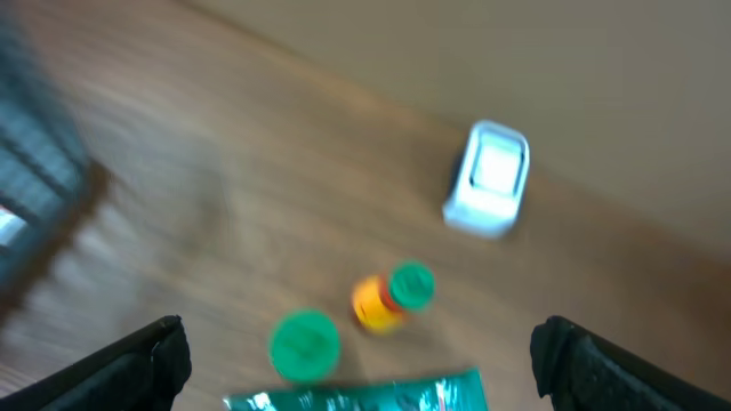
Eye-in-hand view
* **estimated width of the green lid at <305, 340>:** 0.065 m
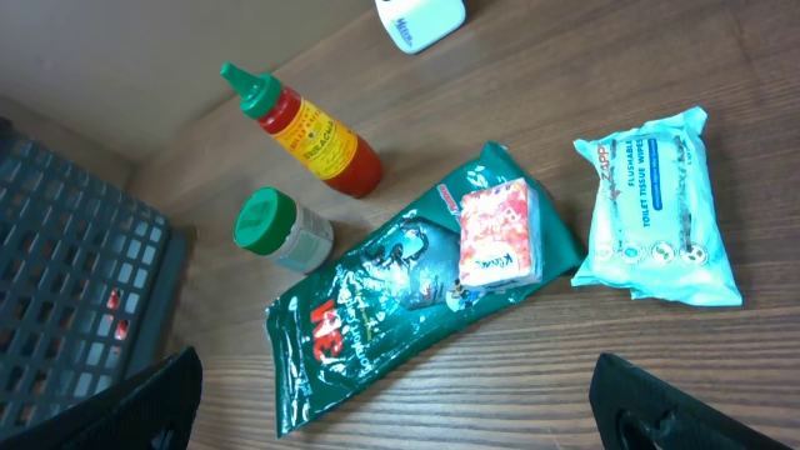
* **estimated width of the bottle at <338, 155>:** 0.046 m
